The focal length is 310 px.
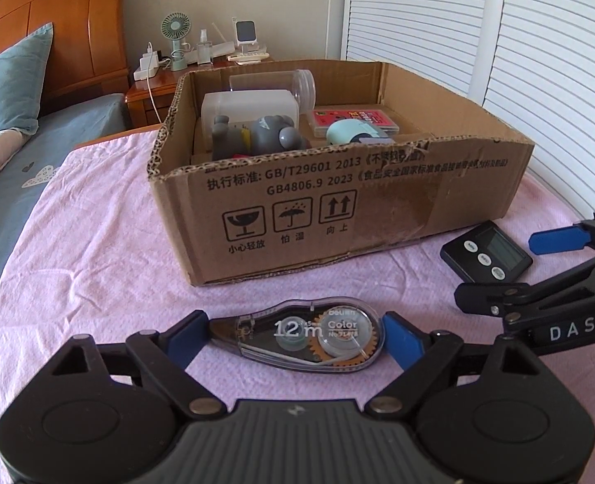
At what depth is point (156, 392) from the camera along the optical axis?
0.07 m

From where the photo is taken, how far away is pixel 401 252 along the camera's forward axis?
19.5 cm

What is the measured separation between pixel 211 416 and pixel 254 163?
9.8 centimetres

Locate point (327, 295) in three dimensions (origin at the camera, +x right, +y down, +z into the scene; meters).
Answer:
(0.017, 0.029, 0.167)

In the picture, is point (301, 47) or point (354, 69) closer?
point (354, 69)

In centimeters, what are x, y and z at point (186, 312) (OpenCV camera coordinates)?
(-6.1, 3.9, 16.0)

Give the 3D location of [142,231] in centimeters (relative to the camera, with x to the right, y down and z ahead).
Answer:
(-11.4, -0.8, 20.7)

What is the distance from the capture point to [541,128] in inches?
15.51

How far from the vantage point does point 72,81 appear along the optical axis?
710 millimetres

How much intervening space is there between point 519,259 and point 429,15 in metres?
0.76

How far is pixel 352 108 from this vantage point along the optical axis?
1.173ft

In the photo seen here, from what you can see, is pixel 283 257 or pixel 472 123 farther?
pixel 472 123

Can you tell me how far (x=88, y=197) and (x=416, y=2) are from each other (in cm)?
89.6

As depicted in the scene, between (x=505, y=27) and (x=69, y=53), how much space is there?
1189 mm

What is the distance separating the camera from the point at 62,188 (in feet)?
0.83

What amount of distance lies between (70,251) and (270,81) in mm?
254

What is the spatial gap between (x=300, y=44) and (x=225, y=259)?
123.8cm

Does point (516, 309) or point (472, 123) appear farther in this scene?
point (472, 123)

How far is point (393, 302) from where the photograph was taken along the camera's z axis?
0.17 meters

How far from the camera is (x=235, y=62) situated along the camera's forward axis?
0.86m

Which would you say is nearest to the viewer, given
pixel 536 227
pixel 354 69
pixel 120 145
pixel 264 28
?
pixel 536 227

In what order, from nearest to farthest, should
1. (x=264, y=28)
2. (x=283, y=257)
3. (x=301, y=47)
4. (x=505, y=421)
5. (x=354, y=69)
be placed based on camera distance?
1. (x=505, y=421)
2. (x=283, y=257)
3. (x=354, y=69)
4. (x=264, y=28)
5. (x=301, y=47)

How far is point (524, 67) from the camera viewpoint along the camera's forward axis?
1.249 ft
